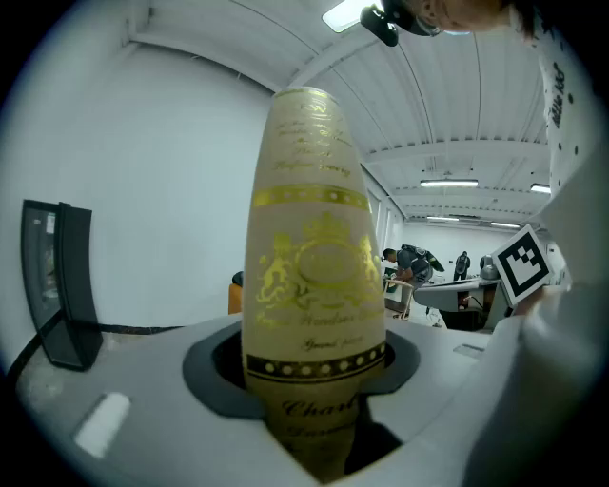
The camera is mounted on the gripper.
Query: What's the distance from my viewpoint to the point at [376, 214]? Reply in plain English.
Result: The camera sees the point at [376, 214] at a depth of 3739 mm.
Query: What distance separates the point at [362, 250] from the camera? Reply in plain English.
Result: The depth of the point at [362, 250] is 64 mm.
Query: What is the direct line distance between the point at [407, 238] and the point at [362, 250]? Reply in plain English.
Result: The 3D distance between the point at [407, 238] and the point at [362, 250] comes to 5930 mm.
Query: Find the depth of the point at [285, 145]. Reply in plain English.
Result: The z-distance from the camera to the point at [285, 145] is 74 mm.
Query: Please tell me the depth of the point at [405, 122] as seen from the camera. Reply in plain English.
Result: The distance between the lens and the point at [405, 122] is 1432 mm.
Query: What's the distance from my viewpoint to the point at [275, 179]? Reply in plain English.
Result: From where the picture was taken, the point at [275, 179] is about 68 mm away.
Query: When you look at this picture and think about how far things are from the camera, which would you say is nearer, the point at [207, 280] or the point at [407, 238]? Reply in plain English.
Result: Of the point at [207, 280] and the point at [407, 238], the one in front from the camera's view is the point at [207, 280].
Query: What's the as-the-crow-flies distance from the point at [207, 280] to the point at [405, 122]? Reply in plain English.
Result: Measured in 3D, the distance from the point at [207, 280] to the point at [405, 122] is 3089 mm.
